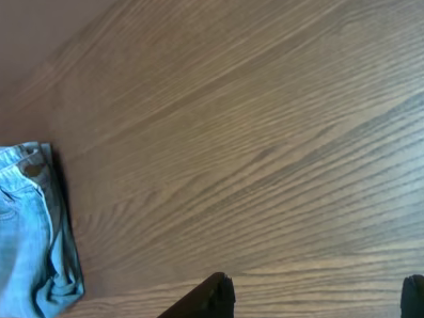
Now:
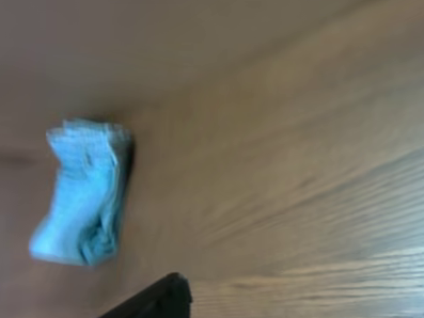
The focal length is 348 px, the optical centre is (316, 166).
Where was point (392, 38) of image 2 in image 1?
out of view
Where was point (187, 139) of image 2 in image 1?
[105, 100]
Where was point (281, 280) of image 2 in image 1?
[253, 280]
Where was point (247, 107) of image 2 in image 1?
[169, 48]
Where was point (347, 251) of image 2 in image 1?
[330, 244]
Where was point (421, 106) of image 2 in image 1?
[417, 23]
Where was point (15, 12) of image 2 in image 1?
out of view
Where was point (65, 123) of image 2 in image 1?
out of view
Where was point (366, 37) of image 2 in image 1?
out of view
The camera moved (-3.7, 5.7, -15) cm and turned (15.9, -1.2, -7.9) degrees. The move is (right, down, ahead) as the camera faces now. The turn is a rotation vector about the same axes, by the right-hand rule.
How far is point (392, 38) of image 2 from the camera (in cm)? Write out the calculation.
Same point in image 1: out of view, so can't triangulate
Estimated depth ≈ 50.7 cm
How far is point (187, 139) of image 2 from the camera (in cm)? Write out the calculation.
Same point in image 1: (105, 100)
Lens distortion: small
Without the rotation = (105, 100) rotated by (-15.9, 1.2, 7.9) degrees = (124, 170)
Shift in x = 124 - 187 = -63 px
Pixels from centre = 124 - 316 = -192 px
Depth = (focal length * move right - pixels from centre * move ahead) / shift = (348 * (-3.7) - (-192) * (-15)) / (-63) = (-1287.6 - 2880) / (-63) = -4167.6 / (-63) = 66.2 cm
